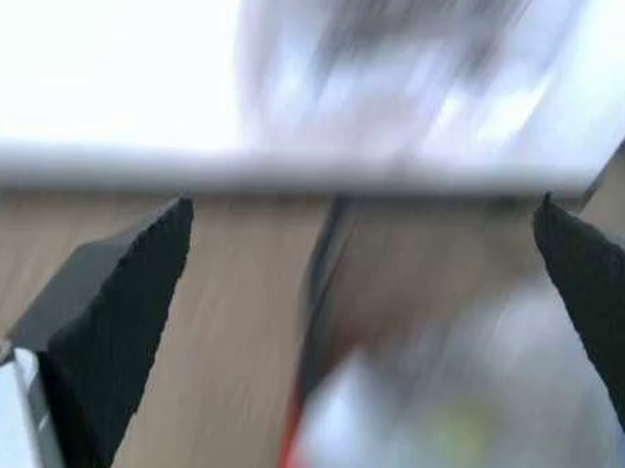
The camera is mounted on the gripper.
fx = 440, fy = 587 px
Query: Estimate the distance between the camera and the spot at [514, 179]. Round it. Reply in plain English.
Result: The depth is 74cm.
Query: Tell me the distance between the camera and the spot at [234, 456]. Round it. Reply in plain English.
Result: Estimated at 46cm.
Query: Which is the more faraway one, the spot at [215, 451] or the spot at [252, 283]? Reply in plain English.
Result: It would be the spot at [252, 283].
Query: What depth does the camera see the spot at [42, 85] at? Round it. Reply in plain English.
Result: 48cm.
